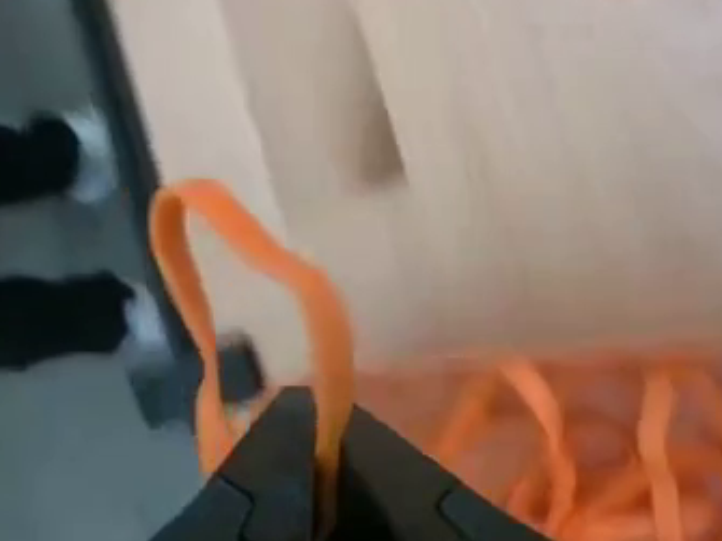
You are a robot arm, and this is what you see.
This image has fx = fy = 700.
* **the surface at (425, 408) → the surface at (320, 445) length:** 150 millimetres
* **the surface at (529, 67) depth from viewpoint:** 217 millimetres
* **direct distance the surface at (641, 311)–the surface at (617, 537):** 64 millimetres
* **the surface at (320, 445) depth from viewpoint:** 86 millimetres
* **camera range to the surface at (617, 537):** 202 millimetres
